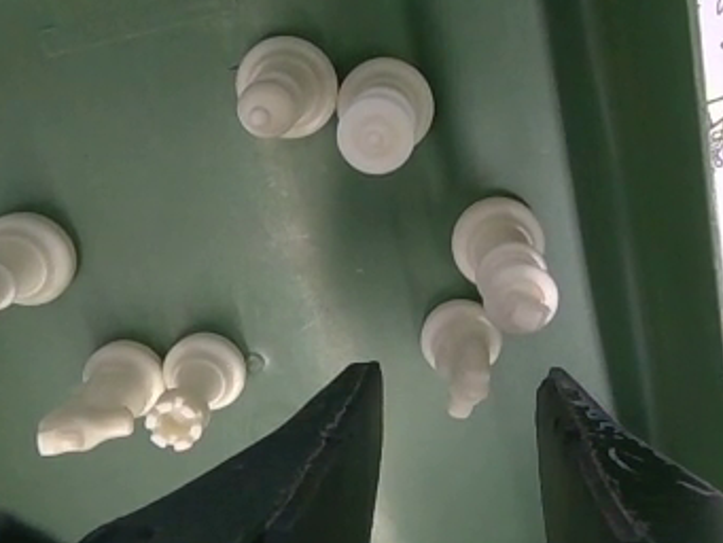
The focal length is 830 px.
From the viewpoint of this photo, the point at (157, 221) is 0.183 metres away.
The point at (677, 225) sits 0.133 metres from the camera.
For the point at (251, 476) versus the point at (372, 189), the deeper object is the point at (372, 189).
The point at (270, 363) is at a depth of 0.192 metres.
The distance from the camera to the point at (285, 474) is 0.095 metres.
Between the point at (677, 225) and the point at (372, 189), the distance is 0.067 metres.
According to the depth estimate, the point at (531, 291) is 0.140 metres from the camera.
